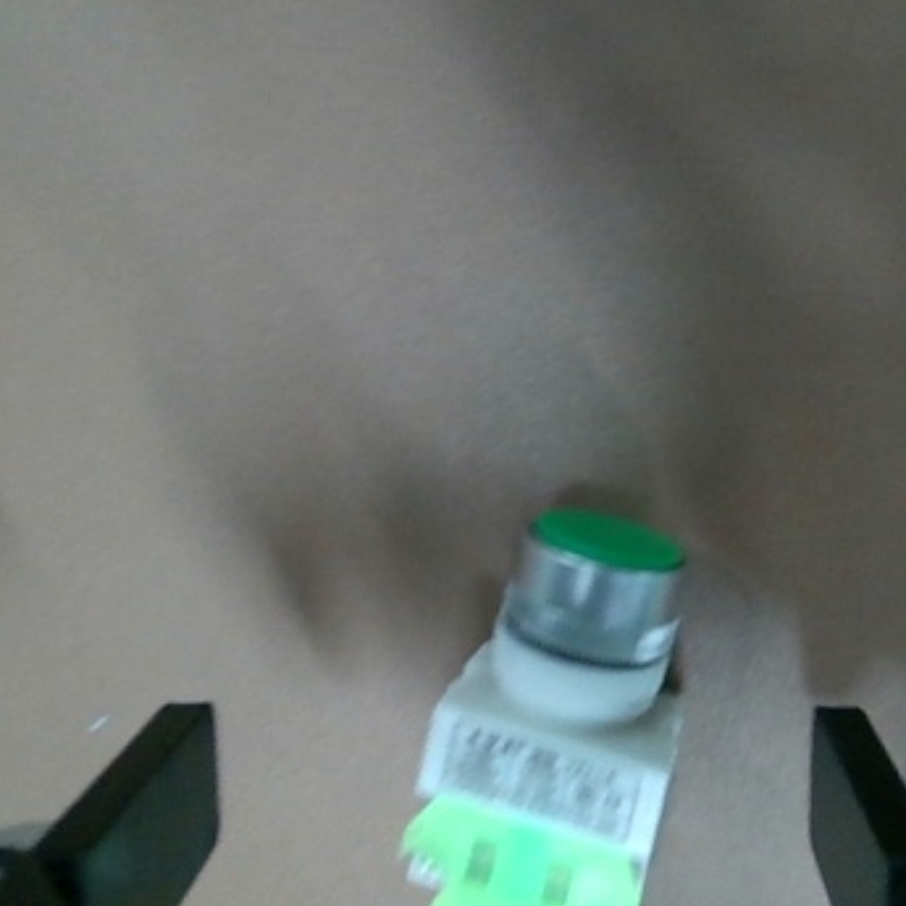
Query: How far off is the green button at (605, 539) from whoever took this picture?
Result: 161 mm
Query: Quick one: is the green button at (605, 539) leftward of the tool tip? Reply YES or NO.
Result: NO
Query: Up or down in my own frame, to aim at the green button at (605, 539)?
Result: up
